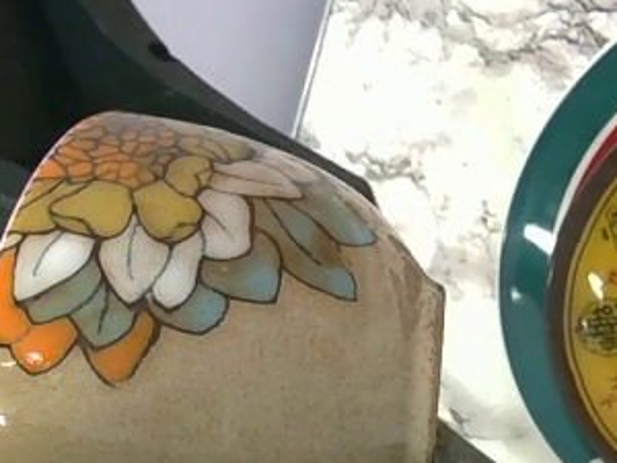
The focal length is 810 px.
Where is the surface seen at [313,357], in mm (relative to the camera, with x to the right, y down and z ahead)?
(1, 18, 113)

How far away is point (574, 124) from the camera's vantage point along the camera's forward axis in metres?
0.34

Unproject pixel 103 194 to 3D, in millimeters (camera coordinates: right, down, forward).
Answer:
(-30, -5, 118)

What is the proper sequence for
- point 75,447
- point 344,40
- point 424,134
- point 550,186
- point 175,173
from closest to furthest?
point 75,447, point 175,173, point 550,186, point 424,134, point 344,40

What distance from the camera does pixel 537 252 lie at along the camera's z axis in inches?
13.30

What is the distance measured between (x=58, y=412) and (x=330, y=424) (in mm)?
37

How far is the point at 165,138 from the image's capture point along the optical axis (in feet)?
0.44

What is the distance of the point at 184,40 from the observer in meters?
0.70

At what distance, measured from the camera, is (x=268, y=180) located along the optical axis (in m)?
0.13

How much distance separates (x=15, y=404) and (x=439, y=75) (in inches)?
18.36

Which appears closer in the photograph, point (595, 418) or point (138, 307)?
point (138, 307)

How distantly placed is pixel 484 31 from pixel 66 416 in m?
0.45

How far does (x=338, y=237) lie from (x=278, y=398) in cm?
2.9

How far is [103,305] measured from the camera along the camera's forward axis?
0.11 m

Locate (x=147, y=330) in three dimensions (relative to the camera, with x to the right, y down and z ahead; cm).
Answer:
(-2.2, 1.3, 10.6)

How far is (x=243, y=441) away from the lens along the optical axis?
4.15 inches

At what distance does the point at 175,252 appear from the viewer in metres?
0.11

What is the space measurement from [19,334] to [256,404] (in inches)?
1.29

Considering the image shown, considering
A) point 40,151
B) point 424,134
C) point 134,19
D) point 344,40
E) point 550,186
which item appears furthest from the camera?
point 344,40

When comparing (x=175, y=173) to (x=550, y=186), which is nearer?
(x=175, y=173)

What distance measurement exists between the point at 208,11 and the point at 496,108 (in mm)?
315

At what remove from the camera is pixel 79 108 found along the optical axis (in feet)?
0.75

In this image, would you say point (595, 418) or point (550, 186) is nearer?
point (595, 418)
